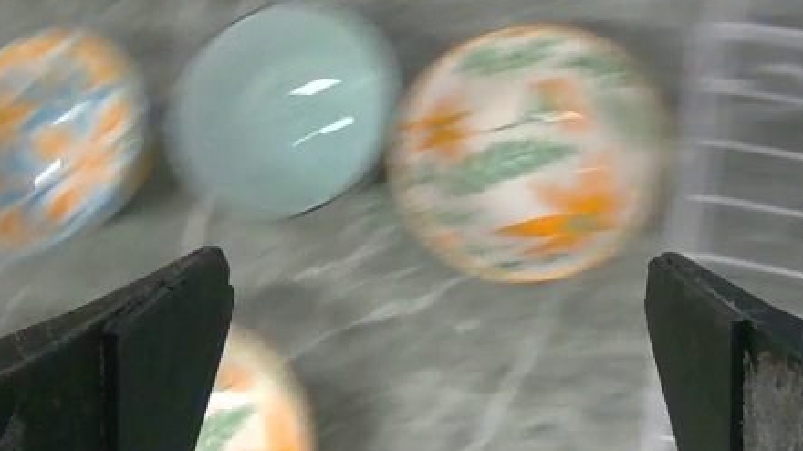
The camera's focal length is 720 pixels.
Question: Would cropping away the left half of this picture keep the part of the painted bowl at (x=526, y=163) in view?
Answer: yes

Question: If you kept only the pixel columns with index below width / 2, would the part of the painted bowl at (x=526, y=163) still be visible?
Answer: no

